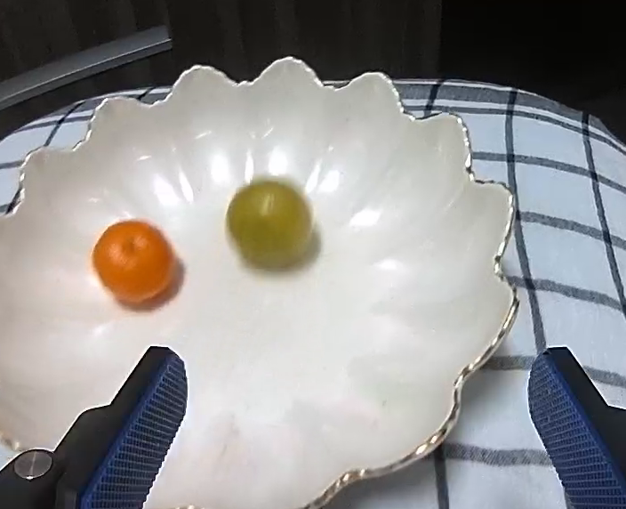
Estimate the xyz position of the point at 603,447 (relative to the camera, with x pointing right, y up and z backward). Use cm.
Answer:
(4.7, -3.3, -7.8)

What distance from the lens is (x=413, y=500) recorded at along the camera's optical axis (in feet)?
0.749

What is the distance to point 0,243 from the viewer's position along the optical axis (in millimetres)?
275

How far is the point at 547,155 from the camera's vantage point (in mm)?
357

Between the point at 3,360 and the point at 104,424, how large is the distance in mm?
188

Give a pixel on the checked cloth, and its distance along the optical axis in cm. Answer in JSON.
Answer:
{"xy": [599, 230], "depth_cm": 30.9}

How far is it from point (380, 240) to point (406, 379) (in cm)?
9.5

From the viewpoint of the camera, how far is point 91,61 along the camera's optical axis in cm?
63.7

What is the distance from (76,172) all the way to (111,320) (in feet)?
0.319

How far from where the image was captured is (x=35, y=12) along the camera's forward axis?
0.562 metres

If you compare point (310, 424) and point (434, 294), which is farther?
point (434, 294)

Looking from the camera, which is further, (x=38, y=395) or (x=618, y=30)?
(x=618, y=30)

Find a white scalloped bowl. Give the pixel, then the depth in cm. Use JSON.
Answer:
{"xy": [350, 373], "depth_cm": 26.7}

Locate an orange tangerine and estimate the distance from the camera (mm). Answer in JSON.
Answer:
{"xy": [134, 262], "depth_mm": 283}

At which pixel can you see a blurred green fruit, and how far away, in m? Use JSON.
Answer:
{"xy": [268, 226], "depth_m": 0.288}

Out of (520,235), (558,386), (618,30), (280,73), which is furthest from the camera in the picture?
(618,30)

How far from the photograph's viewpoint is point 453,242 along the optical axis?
277mm

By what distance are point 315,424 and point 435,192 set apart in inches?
5.49

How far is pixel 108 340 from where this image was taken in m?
0.290

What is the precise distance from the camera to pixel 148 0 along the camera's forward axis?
0.616m

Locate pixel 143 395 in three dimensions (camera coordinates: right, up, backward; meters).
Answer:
(-0.032, -0.027, -0.097)
